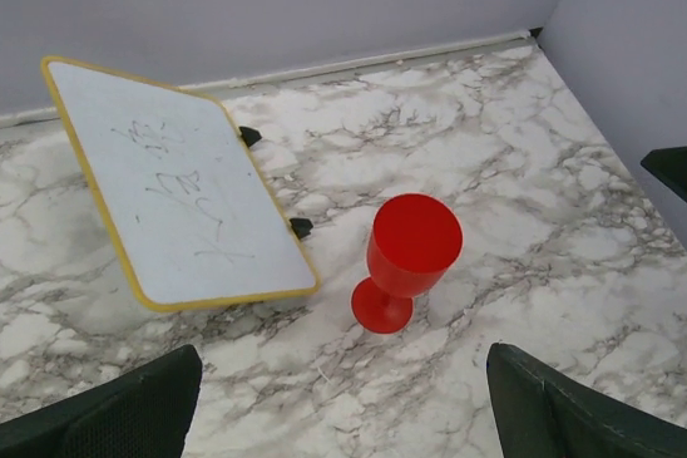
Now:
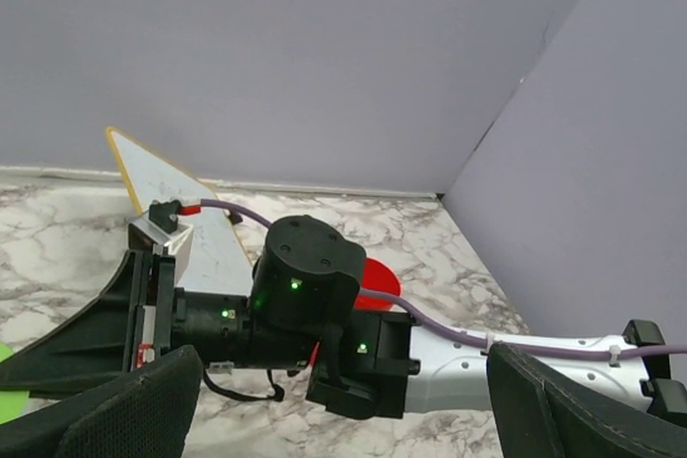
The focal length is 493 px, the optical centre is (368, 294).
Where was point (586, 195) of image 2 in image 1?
out of view
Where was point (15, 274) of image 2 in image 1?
[3, 268]
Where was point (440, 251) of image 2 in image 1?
[536, 122]
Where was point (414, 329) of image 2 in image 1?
moved
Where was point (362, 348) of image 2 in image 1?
moved
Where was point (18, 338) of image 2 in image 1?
[16, 350]
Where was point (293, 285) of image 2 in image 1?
moved
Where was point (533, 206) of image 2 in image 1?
[678, 34]
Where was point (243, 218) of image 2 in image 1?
[263, 133]
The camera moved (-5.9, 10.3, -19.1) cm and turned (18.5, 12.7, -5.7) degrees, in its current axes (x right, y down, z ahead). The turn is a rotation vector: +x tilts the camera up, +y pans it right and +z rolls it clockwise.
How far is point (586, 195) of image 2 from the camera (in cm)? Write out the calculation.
In image 1: out of view, so can't triangulate
Depth by eye ≈ 92.9 cm
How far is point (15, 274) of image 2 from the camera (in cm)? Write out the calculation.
In image 1: (3, 268)
Lens distortion: small
With the camera's turn undone = (3, 268) rotated by (-18.5, -12.7, 5.7) degrees = (-220, 391)
Shift in x = -220 − 15 = -235 px
Pixels from centre = -220 − 368 = -588 px
Depth = (focal length × move right − pixels from centre × move ahead) / shift = (493 × (-5.9) − (-588) × (-19.1)) / (-235) = (-2908.7 − 11230.8) / (-235) = -14139.5 / (-235) = 60.2 cm
